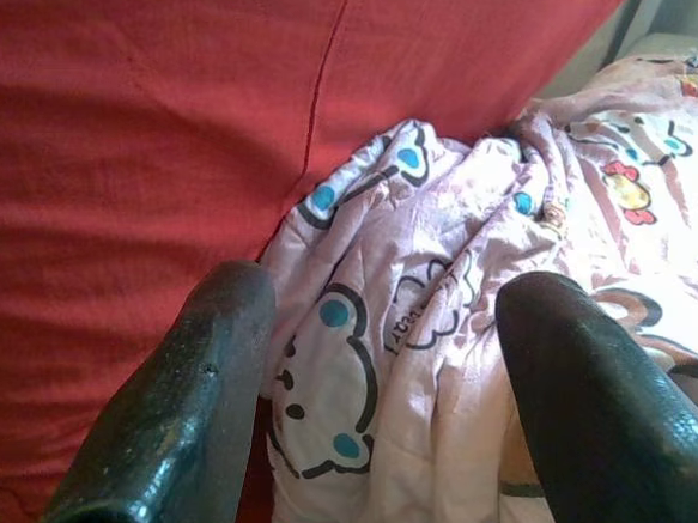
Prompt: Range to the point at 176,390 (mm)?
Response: ~61 millimetres

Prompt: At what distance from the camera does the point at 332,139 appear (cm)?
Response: ~37.7 centimetres

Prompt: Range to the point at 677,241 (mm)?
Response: ~582 millimetres

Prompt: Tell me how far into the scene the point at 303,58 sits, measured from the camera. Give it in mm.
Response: ~268 millimetres

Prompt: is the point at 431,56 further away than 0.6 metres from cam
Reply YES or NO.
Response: NO

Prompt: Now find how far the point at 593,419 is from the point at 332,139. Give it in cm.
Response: ~33.4 centimetres

